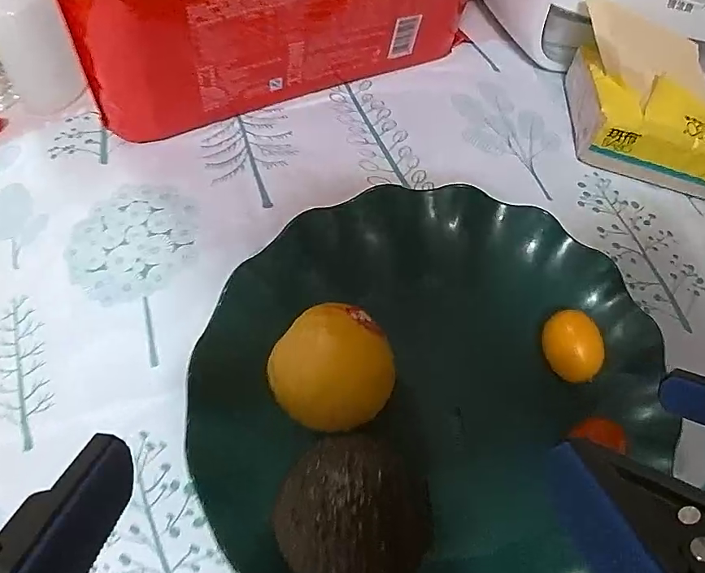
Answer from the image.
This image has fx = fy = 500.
- Which is the closer of the two, the small orange kumquat near (572,346) or the yellow tissue pack near (656,131)?
- The small orange kumquat
- If you measured from the camera, would the red sticker near (362,320) or the dark avocado near (351,533) be closer?
- The dark avocado
- Say the depth of the dark green wavy plate near (502,253).
- 10.6 inches
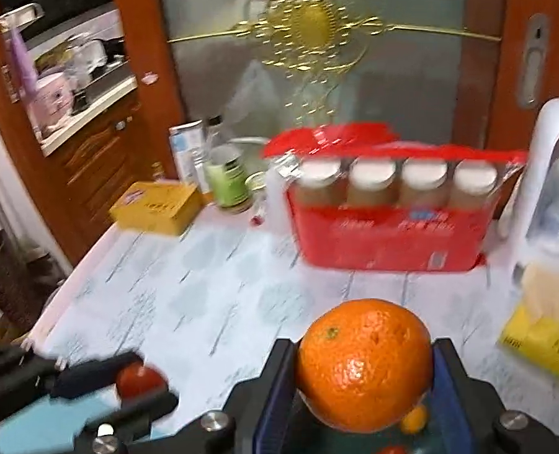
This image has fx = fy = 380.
- Which is the closer of the two, the spot at (536,400) or the orange near (363,365)?
- The orange near (363,365)
- If you measured from the camera, would the spot at (466,404) or the spot at (501,276) be closer?
- The spot at (466,404)
- Say the depth of the spot at (247,176).
- 28.0 inches
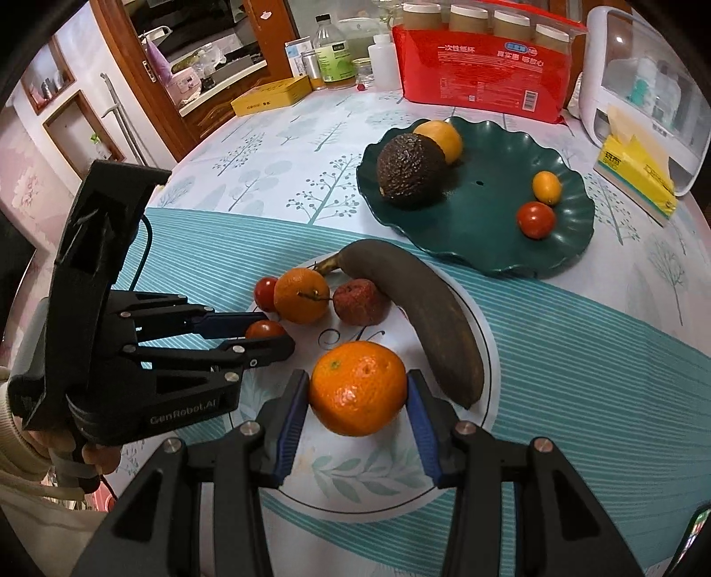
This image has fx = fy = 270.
- Which is the closer of the two, the tomato near (536,219) or the green plate near (489,213)?
- The tomato
- If you measured from the camera, would the yellow box near (271,97) or the kumquat near (546,187) be closer?
- The kumquat
- Say the depth of the avocado near (409,171).
- 7.7 inches
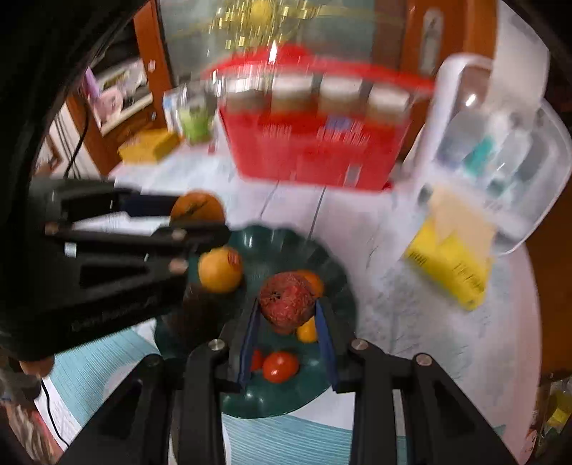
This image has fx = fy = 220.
- Which is the closer of the two, the orange near (196,207) or the spot at (136,263)?
- The spot at (136,263)
- If you measured from the camera, would the bowl near (286,243) or the rough red lychee-like fruit near (286,300) be closer?
- The rough red lychee-like fruit
- Say the depth of the yellow-orange fruit near (220,269).
- 9.3 inches
